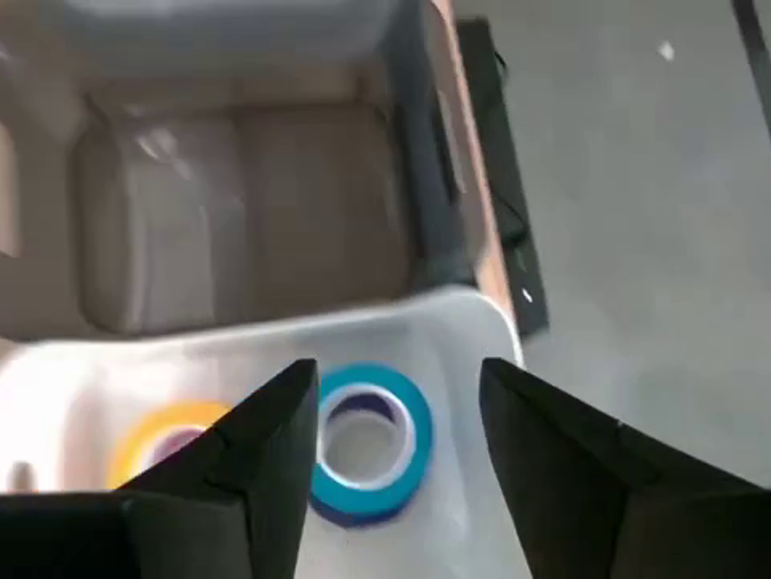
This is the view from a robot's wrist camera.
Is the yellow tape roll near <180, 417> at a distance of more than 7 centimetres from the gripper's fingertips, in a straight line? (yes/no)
yes
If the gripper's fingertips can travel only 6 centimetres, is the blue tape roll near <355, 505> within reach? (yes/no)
no
